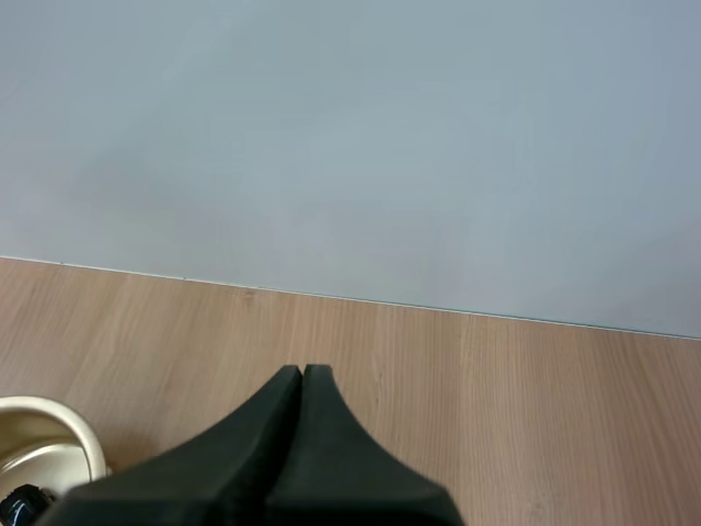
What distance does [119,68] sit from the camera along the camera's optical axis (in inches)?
9.13

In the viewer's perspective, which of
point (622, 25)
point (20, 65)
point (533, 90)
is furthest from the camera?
point (20, 65)

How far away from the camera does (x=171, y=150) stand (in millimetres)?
284

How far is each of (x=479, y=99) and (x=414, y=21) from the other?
5.4cm

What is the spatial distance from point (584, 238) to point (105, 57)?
32.2cm

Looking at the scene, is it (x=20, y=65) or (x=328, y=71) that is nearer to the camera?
(x=328, y=71)

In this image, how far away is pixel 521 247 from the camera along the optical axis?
0.321m

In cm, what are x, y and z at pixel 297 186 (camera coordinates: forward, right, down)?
(29.8, -3.9, -5.7)

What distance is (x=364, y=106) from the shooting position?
0.766ft

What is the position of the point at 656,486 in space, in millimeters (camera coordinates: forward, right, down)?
(336, 242, 175)

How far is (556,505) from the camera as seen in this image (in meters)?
0.329

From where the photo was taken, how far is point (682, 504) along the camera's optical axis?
12.96 inches

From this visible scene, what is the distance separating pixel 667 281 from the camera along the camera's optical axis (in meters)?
0.332

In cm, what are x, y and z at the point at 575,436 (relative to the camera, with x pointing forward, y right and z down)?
(35.6, 18.8, 14.4)

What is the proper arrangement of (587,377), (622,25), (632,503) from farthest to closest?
1. (587,377)
2. (632,503)
3. (622,25)

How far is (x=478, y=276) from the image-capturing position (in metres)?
0.365

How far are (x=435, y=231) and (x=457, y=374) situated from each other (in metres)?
0.144

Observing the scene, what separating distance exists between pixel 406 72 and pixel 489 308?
0.863ft

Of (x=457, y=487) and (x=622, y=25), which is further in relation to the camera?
(x=457, y=487)

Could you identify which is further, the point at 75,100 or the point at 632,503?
the point at 632,503

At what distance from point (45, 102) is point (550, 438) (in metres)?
0.445

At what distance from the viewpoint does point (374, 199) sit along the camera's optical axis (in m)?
0.300

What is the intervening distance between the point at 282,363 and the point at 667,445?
13.28 inches
